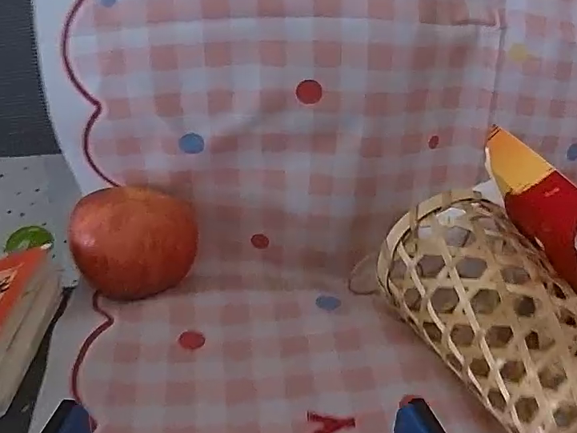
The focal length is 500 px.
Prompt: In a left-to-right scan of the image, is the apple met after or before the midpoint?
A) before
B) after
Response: A

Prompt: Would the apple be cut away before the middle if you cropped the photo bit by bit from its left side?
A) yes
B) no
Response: A

